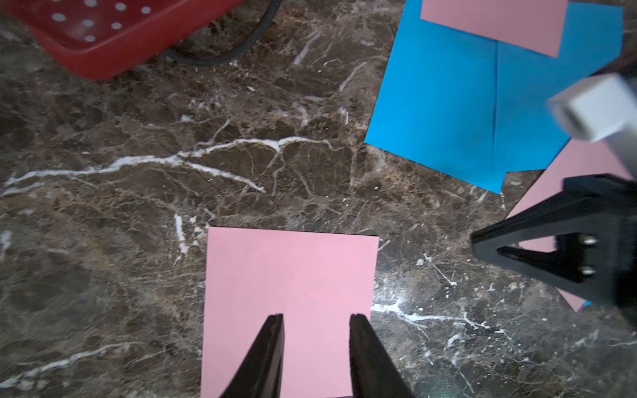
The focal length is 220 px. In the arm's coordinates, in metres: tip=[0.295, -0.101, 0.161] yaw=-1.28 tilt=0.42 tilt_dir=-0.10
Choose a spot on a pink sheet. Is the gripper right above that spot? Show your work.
Pink sheet: at (578, 154)
Where the gripper would land: (292, 235)
Offset right in the picture: about 0.380 m
Offset up in the picture: about 0.088 m
Picture right, in the arm's axes = (cos(yaw), sin(yaw)) = (cos(-1.28), sin(-1.28)) = (0.287, -0.958)
Picture up, in the arm's axes = (-sin(yaw), cos(yaw)) = (0.958, 0.287)
Move = offset right * picture right + offset up * picture up = 0.380 * (0.287, -0.958) + 0.088 * (0.958, 0.287) = (0.193, -0.339) m
Goal = tip + move = (0.295, -0.101) + (0.193, -0.339) = (0.488, -0.440) m
Distance to move = sqrt(0.193^2 + (-0.339)^2) = 0.390 m
Lined up (within 0.02 m)? 0.390 >= 0.02, so no
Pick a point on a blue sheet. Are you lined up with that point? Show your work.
Blue sheet: at (439, 123)
Where the gripper would land: (292, 235)
Offset right in the picture: about 0.173 m
Offset up in the picture: about 0.119 m
Picture right, in the arm's axes = (cos(yaw), sin(yaw)) = (cos(-1.28), sin(-1.28)) = (0.287, -0.958)
Picture up, in the arm's axes = (-sin(yaw), cos(yaw)) = (0.958, 0.287)
Move = offset right * picture right + offset up * picture up = 0.173 * (0.287, -0.958) + 0.119 * (0.958, 0.287) = (0.164, -0.132) m
Goal = tip + move = (0.295, -0.101) + (0.164, -0.132) = (0.459, -0.233) m
Distance to move = sqrt(0.164^2 + (-0.132)^2) = 0.211 m
Lined up (within 0.02 m)? 0.211 >= 0.02, so no
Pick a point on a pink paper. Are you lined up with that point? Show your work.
Pink paper: at (525, 24)
Where the gripper would land: (292, 235)
Offset right in the picture: about 0.283 m
Offset up in the picture: about 0.232 m
Picture right, in the arm's axes = (cos(yaw), sin(yaw)) = (cos(-1.28), sin(-1.28)) = (0.287, -0.958)
Picture up, in the arm's axes = (-sin(yaw), cos(yaw)) = (0.958, 0.287)
Move = offset right * picture right + offset up * picture up = 0.283 * (0.287, -0.958) + 0.232 * (0.958, 0.287) = (0.303, -0.205) m
Goal = tip + move = (0.295, -0.101) + (0.303, -0.205) = (0.598, -0.306) m
Distance to move = sqrt(0.303^2 + (-0.205)^2) = 0.366 m
Lined up (within 0.02 m)? 0.366 >= 0.02, so no
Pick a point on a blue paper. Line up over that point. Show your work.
Blue paper: at (534, 76)
Where the gripper would land: (292, 235)
Offset right in the picture: about 0.302 m
Offset up in the picture: about 0.176 m
Picture right, in the arm's axes = (cos(yaw), sin(yaw)) = (cos(-1.28), sin(-1.28)) = (0.287, -0.958)
Picture up, in the arm's axes = (-sin(yaw), cos(yaw)) = (0.958, 0.287)
Move = offset right * picture right + offset up * picture up = 0.302 * (0.287, -0.958) + 0.176 * (0.958, 0.287) = (0.255, -0.239) m
Goal = tip + move = (0.295, -0.101) + (0.255, -0.239) = (0.550, -0.340) m
Distance to move = sqrt(0.255^2 + (-0.239)^2) = 0.349 m
Lined up before the move (within 0.02 m)? 0.349 >= 0.02, so no
